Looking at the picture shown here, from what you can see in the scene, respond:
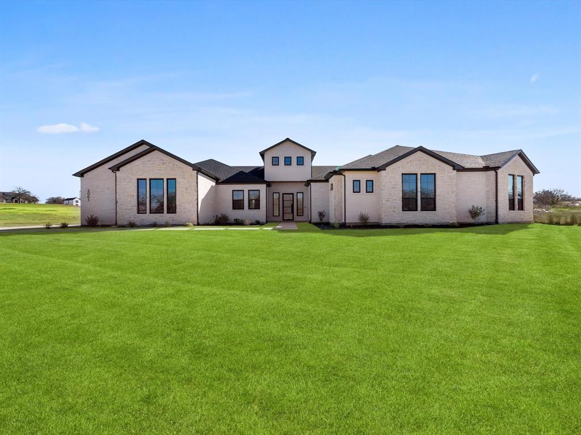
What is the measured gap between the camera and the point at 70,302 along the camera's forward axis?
19.9ft

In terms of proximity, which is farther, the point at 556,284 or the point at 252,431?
the point at 556,284

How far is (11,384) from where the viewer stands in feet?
11.4

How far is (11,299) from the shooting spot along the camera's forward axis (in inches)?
246

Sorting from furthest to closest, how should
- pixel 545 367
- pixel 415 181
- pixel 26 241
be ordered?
pixel 415 181, pixel 26 241, pixel 545 367

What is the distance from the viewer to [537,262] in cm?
947

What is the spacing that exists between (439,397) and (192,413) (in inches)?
87.8

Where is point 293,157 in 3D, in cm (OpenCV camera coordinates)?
(23, -548, 3141)

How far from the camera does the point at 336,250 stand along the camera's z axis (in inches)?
457

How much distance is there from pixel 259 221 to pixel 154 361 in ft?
79.2

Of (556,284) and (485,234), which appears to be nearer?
(556,284)

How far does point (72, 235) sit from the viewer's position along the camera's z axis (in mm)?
17641

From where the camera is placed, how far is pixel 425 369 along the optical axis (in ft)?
12.1

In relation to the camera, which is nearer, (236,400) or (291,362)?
(236,400)

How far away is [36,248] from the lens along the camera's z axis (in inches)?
492

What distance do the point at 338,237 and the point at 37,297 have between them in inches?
456

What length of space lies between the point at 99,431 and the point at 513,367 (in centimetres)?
405

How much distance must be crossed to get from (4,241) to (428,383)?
1833cm

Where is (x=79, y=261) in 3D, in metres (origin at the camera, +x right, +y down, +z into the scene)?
(-5.97, 1.26, 9.80)

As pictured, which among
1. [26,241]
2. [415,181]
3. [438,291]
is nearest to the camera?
[438,291]

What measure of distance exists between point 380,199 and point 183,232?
42.7 ft

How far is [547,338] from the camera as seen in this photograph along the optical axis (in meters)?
4.49

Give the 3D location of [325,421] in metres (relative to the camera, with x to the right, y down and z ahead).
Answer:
(0.29, 1.70, 2.89)
